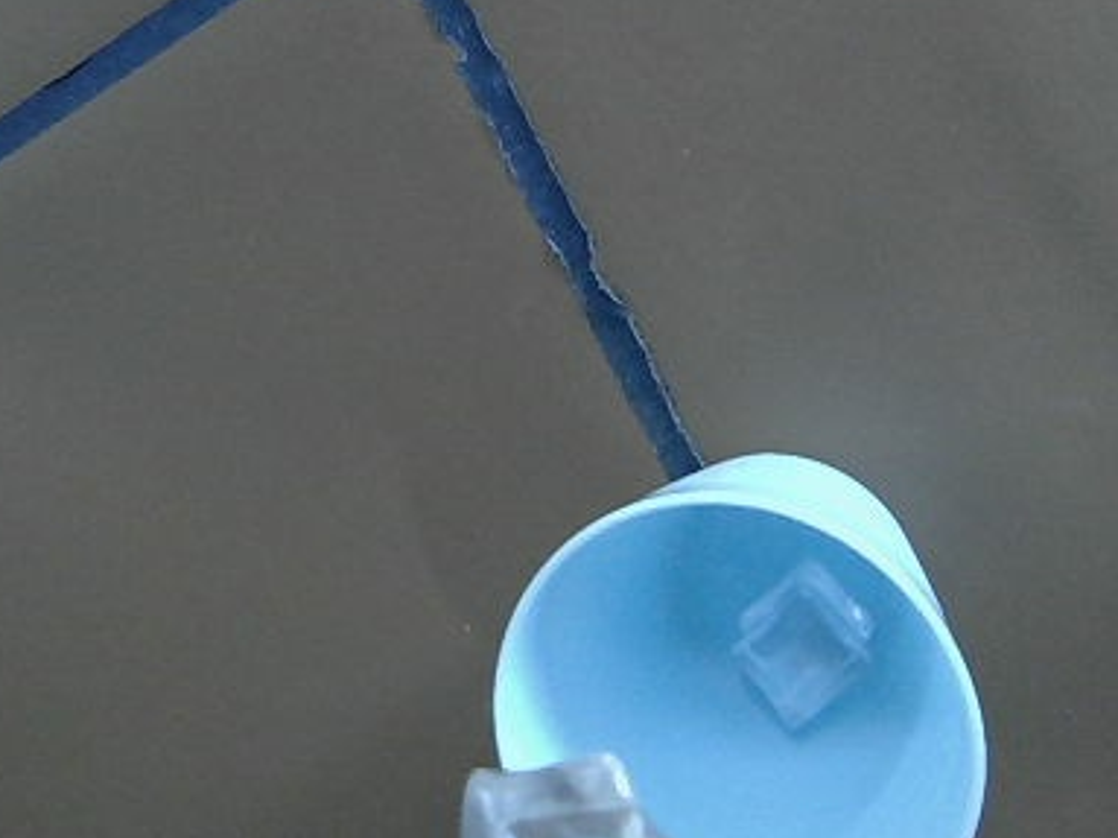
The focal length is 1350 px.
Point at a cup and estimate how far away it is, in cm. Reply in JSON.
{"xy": [745, 708], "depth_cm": 27.7}
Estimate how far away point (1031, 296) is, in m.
0.273
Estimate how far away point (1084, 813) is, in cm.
27.4
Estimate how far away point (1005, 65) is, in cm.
27.2
